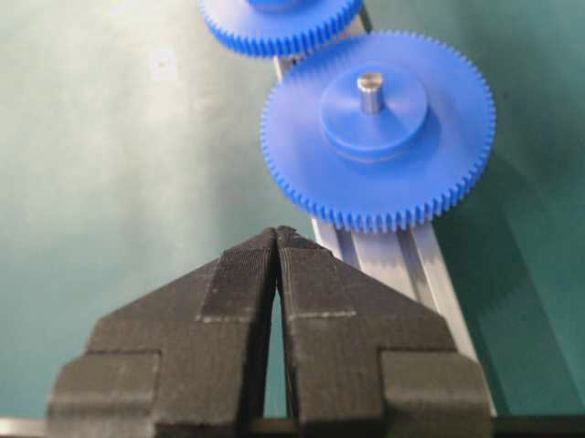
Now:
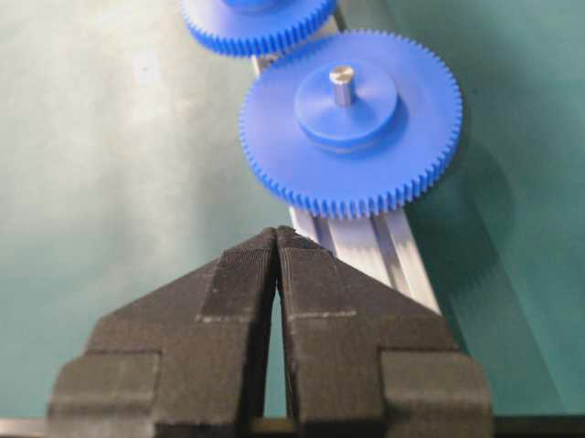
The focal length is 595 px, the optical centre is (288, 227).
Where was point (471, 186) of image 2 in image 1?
[500, 198]
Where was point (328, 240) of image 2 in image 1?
[352, 254]
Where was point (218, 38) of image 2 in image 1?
[238, 38]
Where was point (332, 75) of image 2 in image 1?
[359, 82]
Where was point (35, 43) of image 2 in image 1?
[49, 35]
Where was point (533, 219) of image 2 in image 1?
[566, 235]
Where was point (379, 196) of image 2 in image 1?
[407, 211]
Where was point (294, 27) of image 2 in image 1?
[319, 28]
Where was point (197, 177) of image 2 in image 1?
[215, 181]
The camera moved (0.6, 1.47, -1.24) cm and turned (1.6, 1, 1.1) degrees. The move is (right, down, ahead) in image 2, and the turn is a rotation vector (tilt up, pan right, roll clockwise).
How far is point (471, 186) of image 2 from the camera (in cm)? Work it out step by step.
Same point in image 1: (500, 198)
Lens distortion: small
Without the rotation = (500, 198) rotated by (-1.6, -1, -1.1) degrees = (488, 211)
Disparity in y = 211 − 186 = 25 px
Pixels from centre = 211 − 227 = -16 px
Depth = (focal length × move down − pixels from centre × move ahead) ÷ disparity = (595 × 1.47 − (-16) × (-1.24)) ÷ 25 = (874.65 − 19.84) ÷ 25 = 854.81 ÷ 25 = 34.2 cm
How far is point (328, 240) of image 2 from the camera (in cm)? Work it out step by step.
Same point in image 1: (352, 254)
Lens distortion: small
Without the rotation = (352, 254) rotated by (-1.6, -1, -1.1) degrees = (342, 269)
Disparity in y = 269 − 240 = 29 px
Pixels from centre = 269 − 227 = 42 px
Depth = (focal length × move down − pixels from centre × move ahead) ÷ disparity = (595 × 1.47 − 42 × (-1.24)) ÷ 29 = (874.65 − (-52.08)) ÷ 29 = 926.73 ÷ 29 = 32.0 cm
